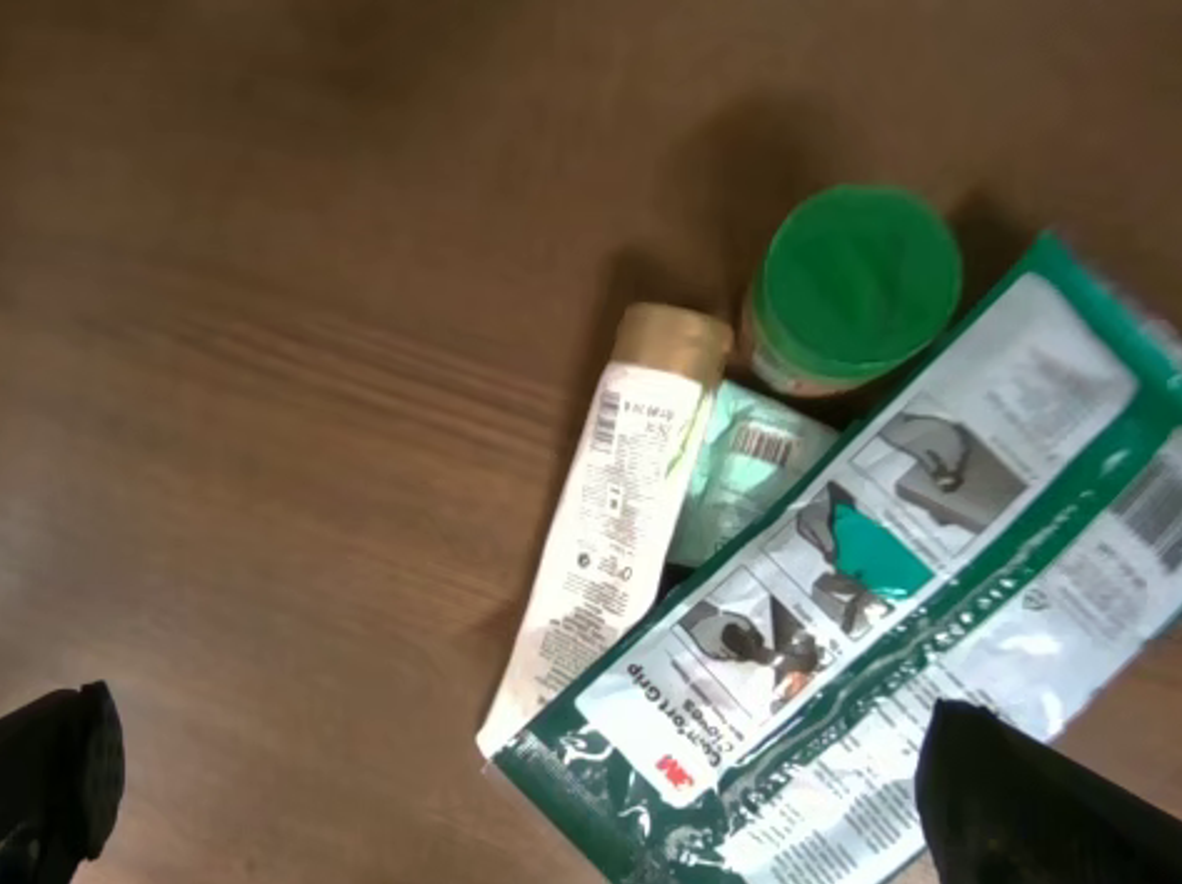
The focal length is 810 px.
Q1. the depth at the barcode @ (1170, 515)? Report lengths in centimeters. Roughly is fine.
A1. 30 cm.

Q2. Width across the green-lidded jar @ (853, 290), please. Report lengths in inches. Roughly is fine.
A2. 3 in.

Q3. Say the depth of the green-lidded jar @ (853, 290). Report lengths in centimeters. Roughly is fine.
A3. 28 cm.

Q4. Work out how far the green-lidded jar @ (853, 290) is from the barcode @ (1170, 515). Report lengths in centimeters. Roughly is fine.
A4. 15 cm.

